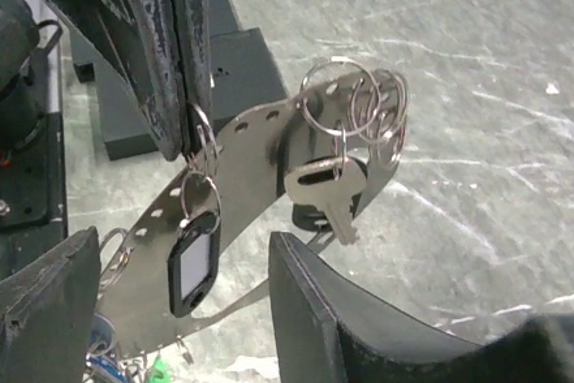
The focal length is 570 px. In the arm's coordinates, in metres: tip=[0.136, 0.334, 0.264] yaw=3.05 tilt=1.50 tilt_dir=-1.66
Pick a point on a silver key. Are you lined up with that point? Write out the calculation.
Silver key: at (324, 183)
Where the gripper would land if lowered vertically: (192, 284)
Gap right in the image ≈ 0.042 m
Gap up in the image ≈ 0.028 m
Image right, in the arm's axes = (cos(yaw), sin(yaw)) = (cos(3.05), sin(3.05)) = (-0.996, 0.091)
Image up, in the arm's axes = (-sin(yaw), cos(yaw)) = (-0.091, -0.996)
Move = gap right × image right + gap up × image up = 0.042 × (-0.996, 0.091) + 0.028 × (-0.091, -0.996) = (-0.044, -0.024) m
Goal = tip + move = (0.136, 0.334) + (-0.044, -0.024) = (0.092, 0.310) m
Length of the move = √((-0.044)² + (-0.024)²) = 0.050 m
Lined up (within 0.02 m)? 0.050 ≥ 0.02, so no
